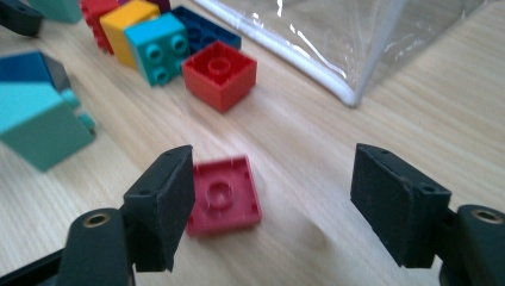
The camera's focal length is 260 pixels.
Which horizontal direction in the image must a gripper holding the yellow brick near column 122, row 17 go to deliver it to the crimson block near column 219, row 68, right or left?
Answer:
right
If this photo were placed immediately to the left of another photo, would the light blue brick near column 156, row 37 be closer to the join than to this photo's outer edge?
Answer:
no
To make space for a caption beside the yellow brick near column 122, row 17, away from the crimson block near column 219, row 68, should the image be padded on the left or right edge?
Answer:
left
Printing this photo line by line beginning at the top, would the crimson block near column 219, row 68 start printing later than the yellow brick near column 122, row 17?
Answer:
yes
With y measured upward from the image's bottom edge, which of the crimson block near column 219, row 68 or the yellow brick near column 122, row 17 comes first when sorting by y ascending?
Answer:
the crimson block
